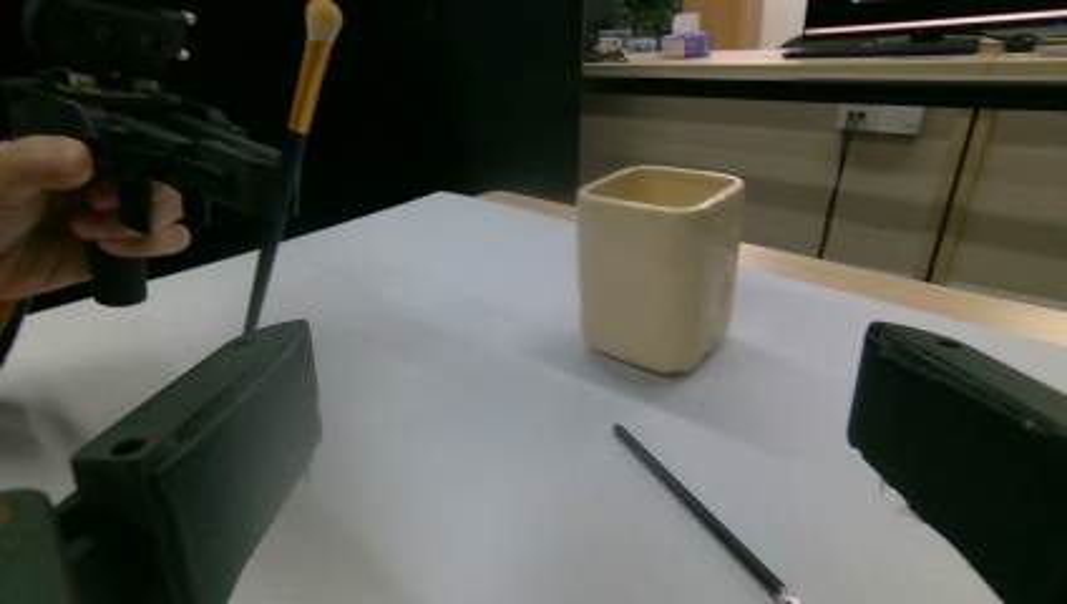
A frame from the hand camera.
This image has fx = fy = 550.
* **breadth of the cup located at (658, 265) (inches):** 3.7
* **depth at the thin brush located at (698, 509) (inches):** 9.6
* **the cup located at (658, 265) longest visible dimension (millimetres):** 136
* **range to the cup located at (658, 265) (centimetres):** 30.1
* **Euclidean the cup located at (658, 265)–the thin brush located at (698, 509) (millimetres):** 127
